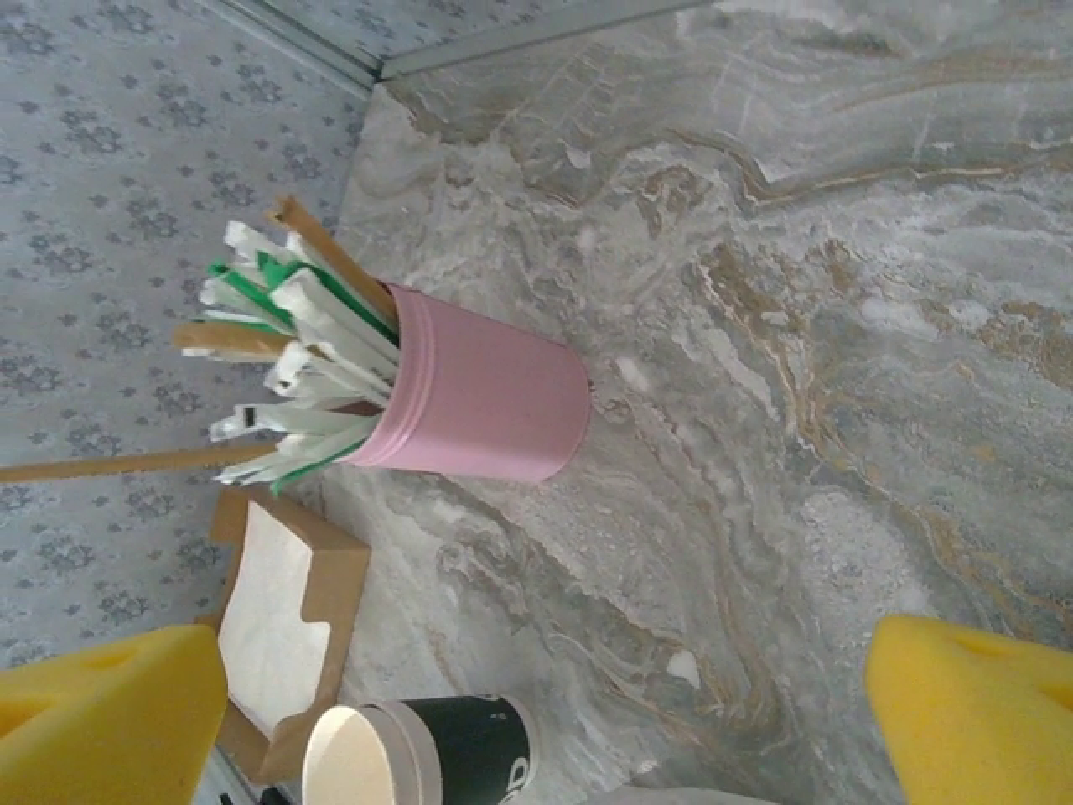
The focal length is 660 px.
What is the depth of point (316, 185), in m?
0.76
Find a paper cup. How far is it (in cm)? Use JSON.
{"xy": [460, 750], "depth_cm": 37.3}
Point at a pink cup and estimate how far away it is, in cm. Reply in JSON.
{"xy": [490, 398], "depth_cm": 37.8}
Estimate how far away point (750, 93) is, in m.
0.40
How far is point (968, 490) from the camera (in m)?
0.29
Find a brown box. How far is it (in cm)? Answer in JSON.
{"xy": [270, 758], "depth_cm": 53.8}
